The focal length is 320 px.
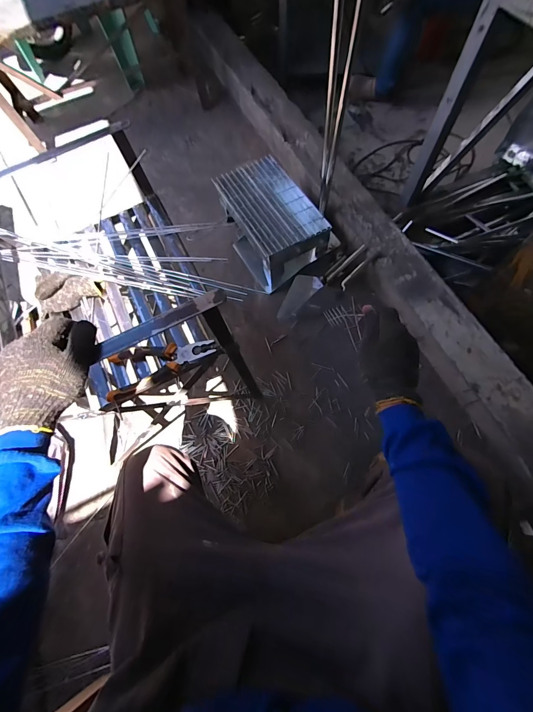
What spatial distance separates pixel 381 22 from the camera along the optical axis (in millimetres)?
1591

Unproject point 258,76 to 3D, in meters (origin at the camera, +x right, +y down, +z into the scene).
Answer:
(-0.037, -1.220, 1.395)

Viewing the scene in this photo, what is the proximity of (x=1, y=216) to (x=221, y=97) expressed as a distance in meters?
1.096

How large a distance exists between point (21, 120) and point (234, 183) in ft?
3.339

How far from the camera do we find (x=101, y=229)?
0.699 m

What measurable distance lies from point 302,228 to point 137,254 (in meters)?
0.540

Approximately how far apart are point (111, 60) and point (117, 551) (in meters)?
1.974

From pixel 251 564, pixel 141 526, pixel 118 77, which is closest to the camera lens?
pixel 251 564

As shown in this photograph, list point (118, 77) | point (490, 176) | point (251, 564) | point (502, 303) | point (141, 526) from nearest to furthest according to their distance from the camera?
point (251, 564), point (141, 526), point (502, 303), point (490, 176), point (118, 77)

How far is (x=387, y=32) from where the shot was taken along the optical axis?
1.572m

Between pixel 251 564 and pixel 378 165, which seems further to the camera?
pixel 378 165

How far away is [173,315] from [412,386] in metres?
0.340

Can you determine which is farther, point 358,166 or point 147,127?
point 358,166

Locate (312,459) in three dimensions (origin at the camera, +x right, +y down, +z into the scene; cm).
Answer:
(12.5, 28.4, 87.8)

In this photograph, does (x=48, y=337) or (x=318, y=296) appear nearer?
(x=48, y=337)

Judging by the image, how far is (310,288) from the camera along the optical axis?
104.4 cm

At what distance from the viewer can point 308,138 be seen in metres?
1.247

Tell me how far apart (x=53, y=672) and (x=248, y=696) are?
715 millimetres

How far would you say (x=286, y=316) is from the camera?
1.048 metres

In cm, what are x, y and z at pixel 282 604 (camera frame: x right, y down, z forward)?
(2.0, 31.6, 40.6)

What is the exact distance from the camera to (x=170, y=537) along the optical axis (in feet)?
1.552

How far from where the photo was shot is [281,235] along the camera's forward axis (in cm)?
99.1

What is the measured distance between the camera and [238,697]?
31.5 cm
